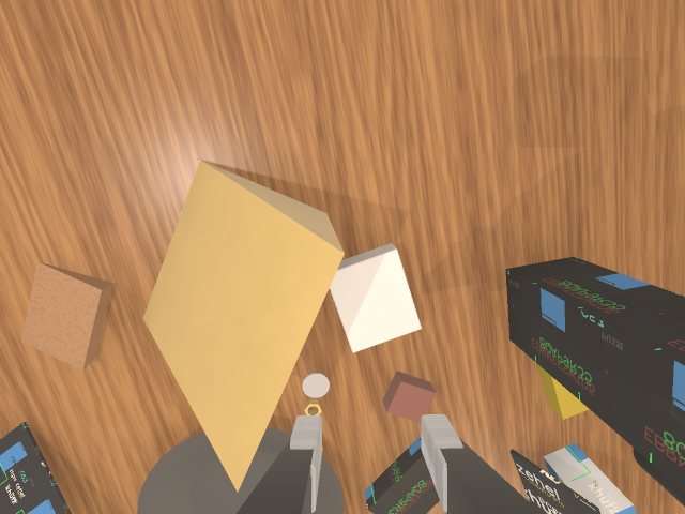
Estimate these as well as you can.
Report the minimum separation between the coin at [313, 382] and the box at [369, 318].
0.037 meters

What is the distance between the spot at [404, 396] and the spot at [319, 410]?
0.072 meters

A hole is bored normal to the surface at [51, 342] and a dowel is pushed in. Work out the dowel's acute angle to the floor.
72°

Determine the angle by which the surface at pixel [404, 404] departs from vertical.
90°

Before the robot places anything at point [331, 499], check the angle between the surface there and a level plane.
31°

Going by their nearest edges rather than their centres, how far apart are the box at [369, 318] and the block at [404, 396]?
0.041 meters

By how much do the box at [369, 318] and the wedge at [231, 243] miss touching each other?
0.014 meters

